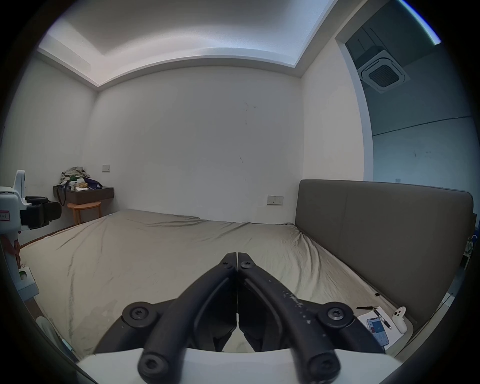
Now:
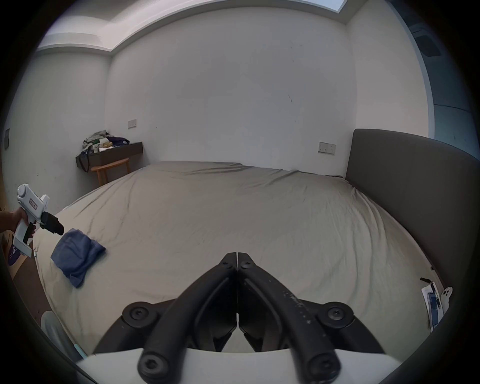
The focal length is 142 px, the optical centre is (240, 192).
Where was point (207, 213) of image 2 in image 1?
[161, 262]
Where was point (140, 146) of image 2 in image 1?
[111, 191]
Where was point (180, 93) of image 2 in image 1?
[149, 148]
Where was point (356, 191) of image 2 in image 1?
[302, 235]
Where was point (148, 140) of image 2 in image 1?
[118, 187]
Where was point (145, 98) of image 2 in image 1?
[120, 146]
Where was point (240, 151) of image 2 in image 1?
[197, 206]
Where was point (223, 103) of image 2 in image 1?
[184, 163]
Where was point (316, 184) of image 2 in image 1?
[261, 235]
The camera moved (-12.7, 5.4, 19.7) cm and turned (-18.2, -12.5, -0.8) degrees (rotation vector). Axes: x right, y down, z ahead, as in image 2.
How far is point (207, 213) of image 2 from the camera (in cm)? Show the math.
Same point in image 1: (161, 262)
Lens distortion: too large to triangulate
Estimated depth ≈ 55.8 cm
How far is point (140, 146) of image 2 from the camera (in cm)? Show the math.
Same point in image 1: (111, 191)
Lens distortion: too large to triangulate
Estimated depth ≈ 137.1 cm
